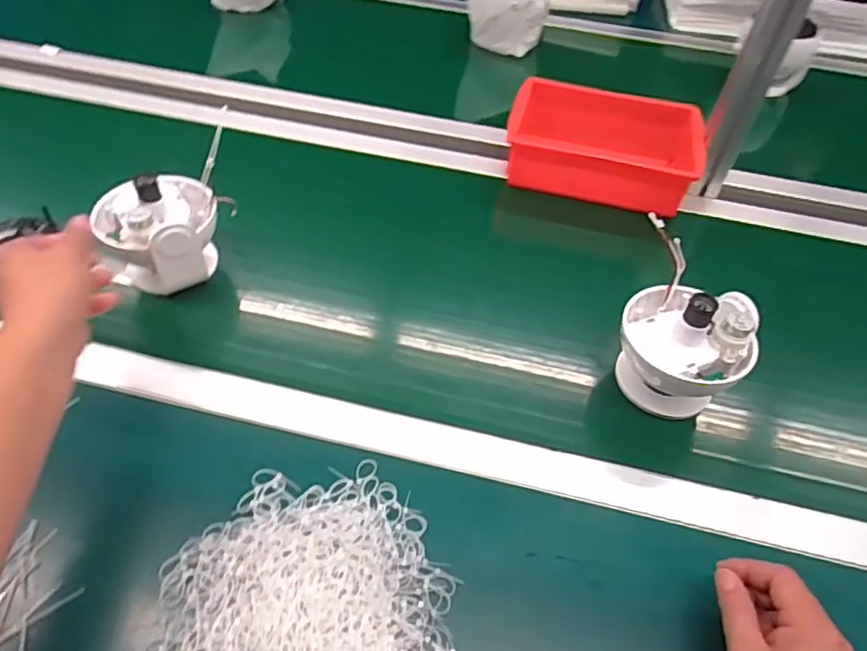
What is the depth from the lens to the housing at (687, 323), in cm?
58.6
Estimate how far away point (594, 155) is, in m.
0.780
